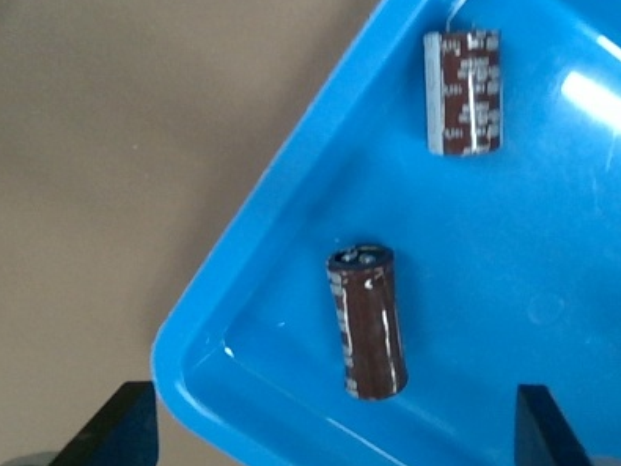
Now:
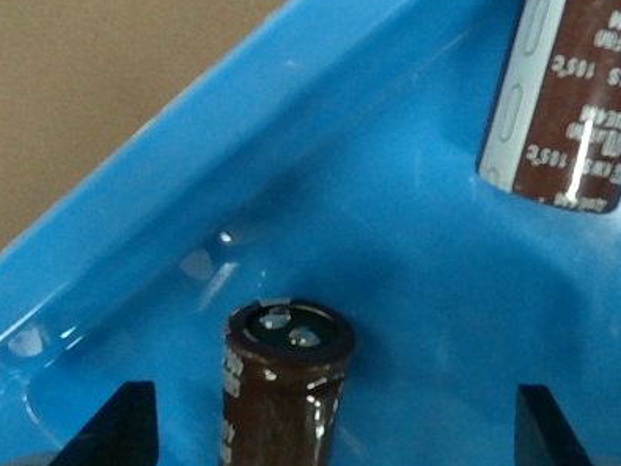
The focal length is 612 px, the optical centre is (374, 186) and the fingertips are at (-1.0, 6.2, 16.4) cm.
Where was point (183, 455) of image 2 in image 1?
[317, 354]
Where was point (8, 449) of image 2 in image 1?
[222, 372]
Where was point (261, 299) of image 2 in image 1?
[340, 249]
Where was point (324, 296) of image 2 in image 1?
[372, 239]
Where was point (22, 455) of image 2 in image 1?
[231, 374]
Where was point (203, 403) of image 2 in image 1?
[323, 318]
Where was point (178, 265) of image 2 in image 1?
[290, 246]
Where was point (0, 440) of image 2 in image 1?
[218, 367]
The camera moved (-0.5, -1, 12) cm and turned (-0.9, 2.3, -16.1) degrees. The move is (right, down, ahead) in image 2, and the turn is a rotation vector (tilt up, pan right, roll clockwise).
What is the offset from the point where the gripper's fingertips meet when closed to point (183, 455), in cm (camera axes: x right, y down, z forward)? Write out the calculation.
Match in image 1: (317, 354)
Lens distortion: small
With the camera's turn undone = (317, 354) rotated by (0.9, -2.3, 16.1) degrees = (249, 319)
Parallax in y = 319 - 455 = -136 px
Pixels from centre = 319 - 186 = 133 px
Depth = (focal length * move down - pixels from centre * move ahead) / parallax = (612 * (-1) - 133 * 12) / (-136) = (-612 - 1596) / (-136) = -2208 / (-136) = 16.2 cm
Right of the camera = (x - centre x) * depth / focal length = (183 - 374) * 16.2 / 612 = -5.1 cm
Down from the camera = (y - centre y) * depth / focal length = (455 - 186) * 16.2 / 612 = 7.1 cm
Offset = (right, down, depth) - fingertips = (-5.1, 7.1, 16.2) - (-1.0, 6.2, 16.4) = (-4.1, 0.9, -0.2) cm
Between the fingers? maybe
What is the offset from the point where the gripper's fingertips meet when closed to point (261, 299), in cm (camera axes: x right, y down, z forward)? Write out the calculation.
Match in image 1: (340, 249)
Lens distortion: small
With the camera's turn undone = (340, 249) rotated by (0.9, -2.3, 16.1) degrees = (301, 224)
Parallax in y = 224 - 299 = -75 px
Pixels from centre = 224 - 186 = 38 px
Depth = (focal length * move down - pixels from centre * move ahead) / parallax = (612 * (-1) - 38 * 12) / (-75) = (-612 - 456) / (-75) = -1068 / (-75) = 14.2 cm
Right of the camera = (x - centre x) * depth / focal length = (261 - 374) * 14.2 / 612 = -2.6 cm
Down from the camera = (y - centre y) * depth / focal length = (299 - 186) * 14.2 / 612 = 2.6 cm
Offset = (right, down, depth) - fingertips = (-2.6, 2.6, 14.2) - (-1.0, 6.2, 16.4) = (-1.6, -3.6, -2.2) cm
Between the fingers? no
